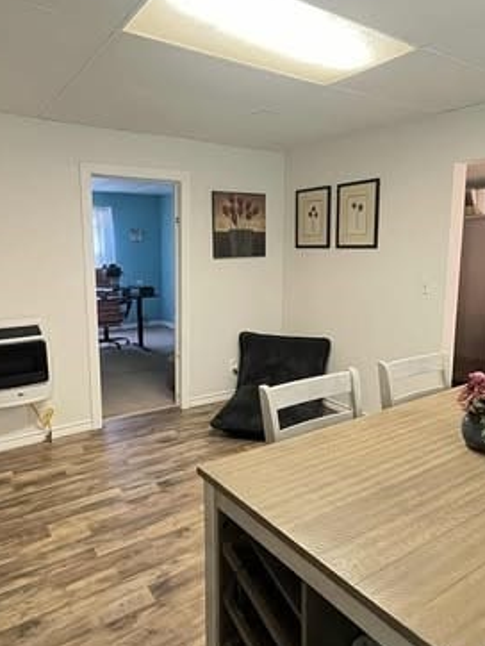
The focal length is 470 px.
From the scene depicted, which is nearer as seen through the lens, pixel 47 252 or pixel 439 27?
pixel 439 27

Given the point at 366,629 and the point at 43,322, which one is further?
the point at 43,322

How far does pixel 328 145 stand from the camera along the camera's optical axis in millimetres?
4085

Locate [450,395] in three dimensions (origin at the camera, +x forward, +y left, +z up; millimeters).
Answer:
(2037, -900, -312)

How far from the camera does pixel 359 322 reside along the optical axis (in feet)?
13.2

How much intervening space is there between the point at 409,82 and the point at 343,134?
131cm

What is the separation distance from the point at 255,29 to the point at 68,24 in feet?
2.84

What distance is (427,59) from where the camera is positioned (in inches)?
90.1

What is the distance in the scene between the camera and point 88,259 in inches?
141

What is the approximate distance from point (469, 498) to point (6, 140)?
3.40 meters

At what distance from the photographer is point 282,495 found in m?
1.20

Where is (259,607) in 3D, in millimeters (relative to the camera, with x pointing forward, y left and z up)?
(1169, -41, -704)

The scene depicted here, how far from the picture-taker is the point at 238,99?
2860mm

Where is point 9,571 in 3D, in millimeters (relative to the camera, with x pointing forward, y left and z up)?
(2147, 1069, -1140)

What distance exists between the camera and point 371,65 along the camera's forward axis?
2.39m

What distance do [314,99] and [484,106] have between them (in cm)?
111

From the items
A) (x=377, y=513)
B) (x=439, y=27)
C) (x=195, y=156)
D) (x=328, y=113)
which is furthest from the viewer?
(x=195, y=156)

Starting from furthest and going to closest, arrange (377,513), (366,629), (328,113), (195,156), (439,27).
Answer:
(195,156) > (328,113) > (439,27) > (377,513) > (366,629)

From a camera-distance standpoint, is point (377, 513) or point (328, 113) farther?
point (328, 113)

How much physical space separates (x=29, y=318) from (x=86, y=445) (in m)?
1.03

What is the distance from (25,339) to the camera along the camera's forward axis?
127 inches

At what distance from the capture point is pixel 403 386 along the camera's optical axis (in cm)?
373

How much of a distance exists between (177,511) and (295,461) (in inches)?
58.3
